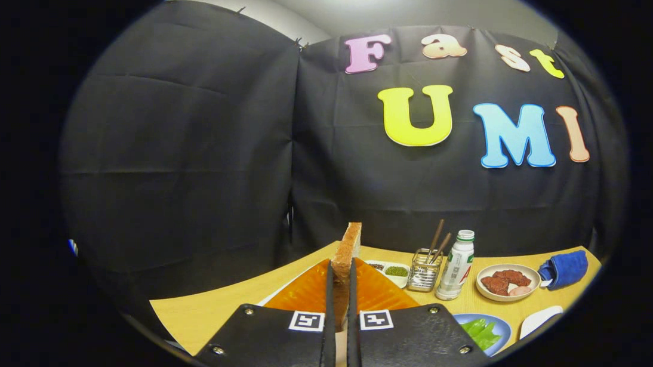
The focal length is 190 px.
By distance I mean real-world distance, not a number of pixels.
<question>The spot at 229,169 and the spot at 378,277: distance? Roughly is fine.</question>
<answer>~0.71 m</answer>
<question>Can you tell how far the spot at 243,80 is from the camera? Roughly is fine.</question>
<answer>~0.65 m</answer>
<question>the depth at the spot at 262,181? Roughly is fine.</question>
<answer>~0.81 m</answer>
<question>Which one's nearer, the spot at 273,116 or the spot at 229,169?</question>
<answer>The spot at 229,169</answer>
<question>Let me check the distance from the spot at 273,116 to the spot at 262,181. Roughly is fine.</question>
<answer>~0.34 m</answer>
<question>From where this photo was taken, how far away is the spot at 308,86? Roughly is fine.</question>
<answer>~0.88 m</answer>
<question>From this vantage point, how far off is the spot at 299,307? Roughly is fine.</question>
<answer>~0.08 m</answer>
